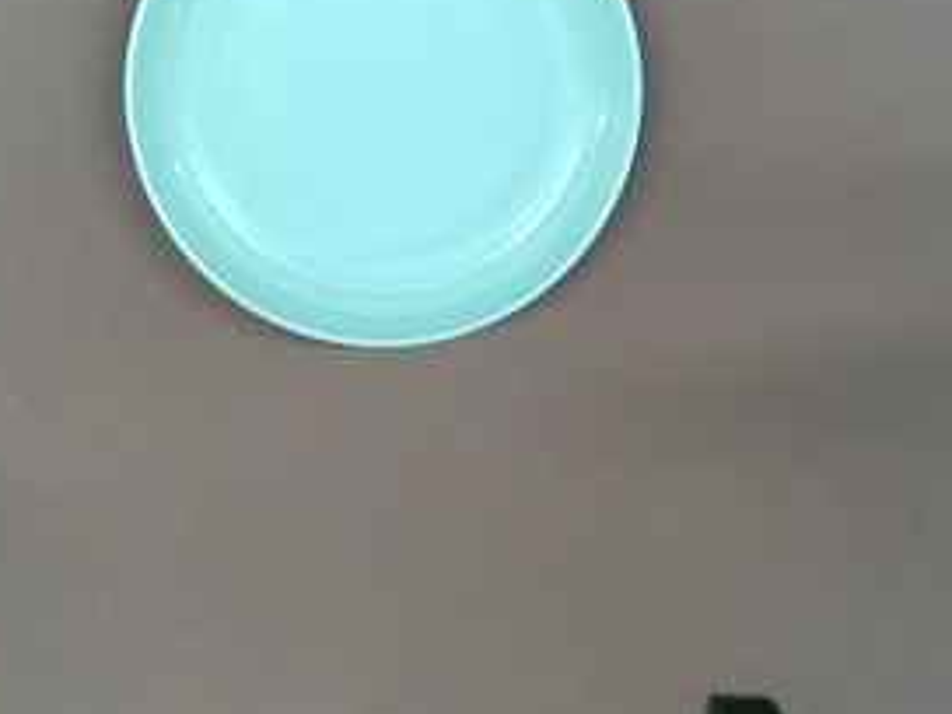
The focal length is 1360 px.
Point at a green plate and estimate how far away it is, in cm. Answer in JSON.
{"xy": [383, 89], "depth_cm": 53.8}
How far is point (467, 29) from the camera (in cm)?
53.4
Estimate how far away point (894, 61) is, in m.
0.543
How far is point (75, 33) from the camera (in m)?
0.538
